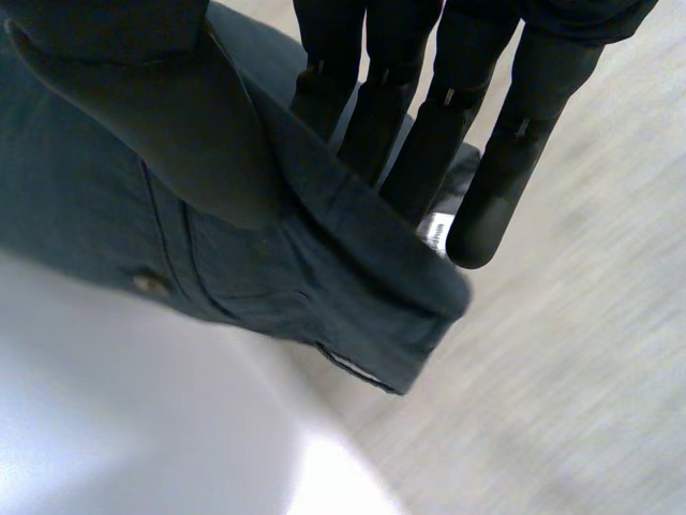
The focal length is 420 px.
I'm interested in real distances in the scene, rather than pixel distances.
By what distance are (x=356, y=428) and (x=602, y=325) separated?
319 millimetres

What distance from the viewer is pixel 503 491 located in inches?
19.07

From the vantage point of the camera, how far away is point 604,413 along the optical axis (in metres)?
0.46

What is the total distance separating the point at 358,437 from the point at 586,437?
0.26 metres

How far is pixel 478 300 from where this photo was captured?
0.52m

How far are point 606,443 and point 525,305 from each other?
169 millimetres

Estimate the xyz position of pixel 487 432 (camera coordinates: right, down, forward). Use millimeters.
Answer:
(175, 212, 497)

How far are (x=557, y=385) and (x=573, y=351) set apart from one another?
0.04 m

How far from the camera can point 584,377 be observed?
1.550ft

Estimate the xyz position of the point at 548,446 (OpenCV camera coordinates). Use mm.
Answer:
(238, 219, 476)

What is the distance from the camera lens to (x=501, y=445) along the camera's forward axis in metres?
0.49

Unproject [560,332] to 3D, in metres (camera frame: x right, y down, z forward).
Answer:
(0.255, 0.090, 0.485)

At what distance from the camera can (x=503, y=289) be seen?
1.670 ft

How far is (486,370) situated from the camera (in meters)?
0.51

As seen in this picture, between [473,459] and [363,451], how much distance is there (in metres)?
0.13

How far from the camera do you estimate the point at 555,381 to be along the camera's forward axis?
481 millimetres

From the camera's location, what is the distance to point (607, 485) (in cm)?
45.4

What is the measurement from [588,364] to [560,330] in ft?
0.15
